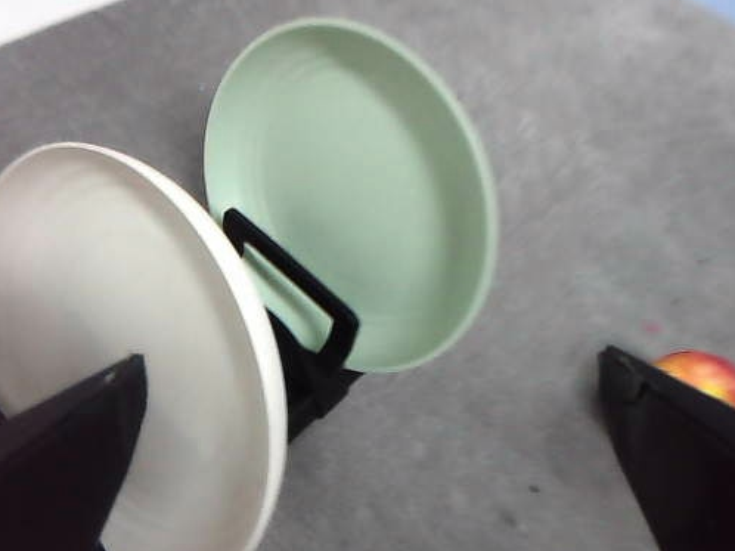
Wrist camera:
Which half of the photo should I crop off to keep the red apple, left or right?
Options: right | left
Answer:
left
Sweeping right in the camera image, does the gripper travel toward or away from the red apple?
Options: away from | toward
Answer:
toward
